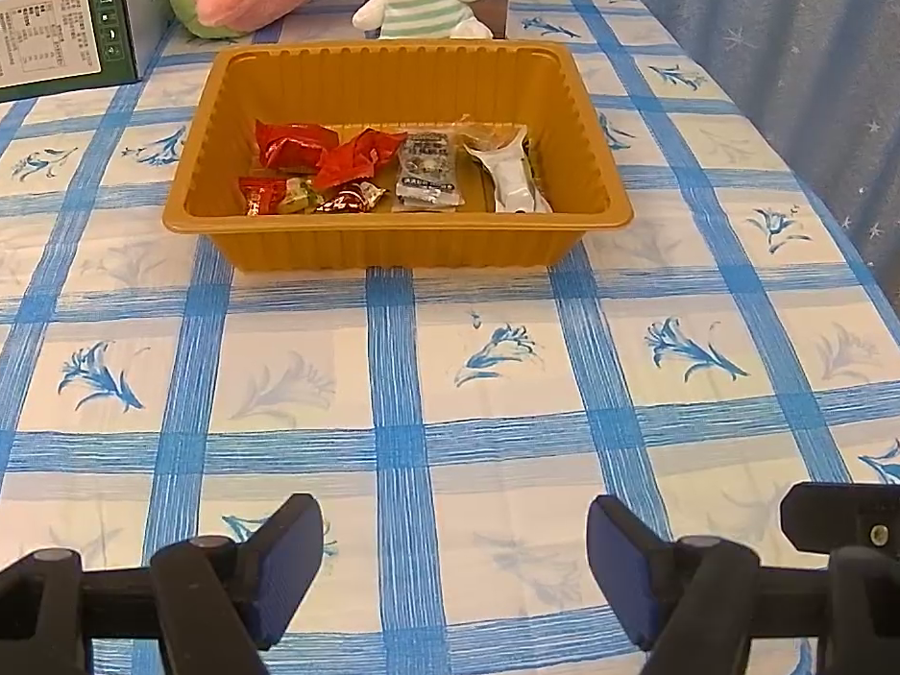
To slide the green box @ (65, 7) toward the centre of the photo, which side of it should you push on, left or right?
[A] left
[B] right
A
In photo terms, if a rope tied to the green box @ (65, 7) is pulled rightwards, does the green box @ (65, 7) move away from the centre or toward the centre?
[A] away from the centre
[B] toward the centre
B
